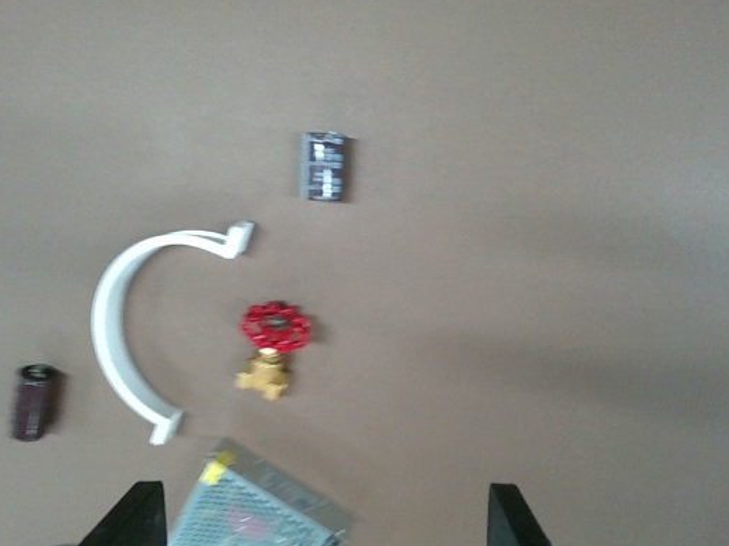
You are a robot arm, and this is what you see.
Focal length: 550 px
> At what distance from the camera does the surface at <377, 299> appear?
Around 16.5 inches
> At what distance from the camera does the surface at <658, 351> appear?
Around 15.5 inches
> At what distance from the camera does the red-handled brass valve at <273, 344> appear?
Around 15.4 inches
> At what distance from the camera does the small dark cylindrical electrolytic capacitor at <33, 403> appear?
Around 17.9 inches
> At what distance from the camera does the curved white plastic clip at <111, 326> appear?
Around 17.5 inches
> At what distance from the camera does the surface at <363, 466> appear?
Around 17.5 inches
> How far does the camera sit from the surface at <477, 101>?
Around 15.2 inches
